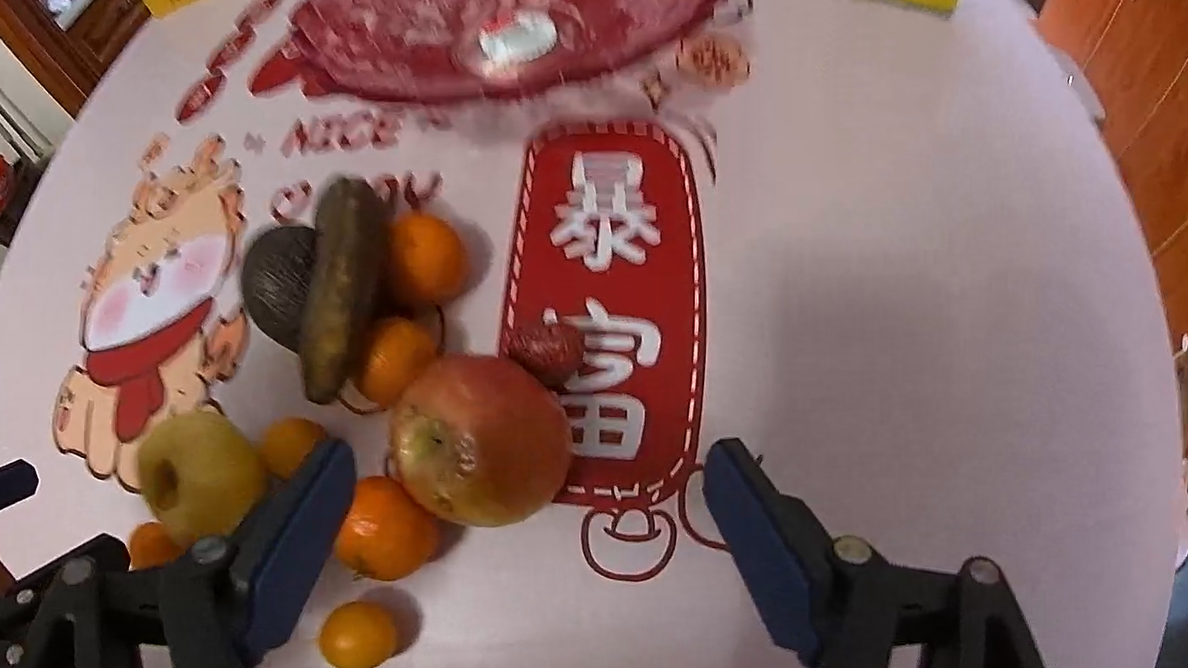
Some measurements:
The apple at pixel <483, 451> is approximately 6.7 centimetres in width.
From the lens, the avocado at pixel <276, 265> is about 21.7 centimetres away.
The straight-line distance between the apple at pixel <483, 451> and the avocado at pixel <276, 265> is 13.1 centimetres.
The distance between the lens and the apple at pixel <483, 451> is 16.8 centimetres.
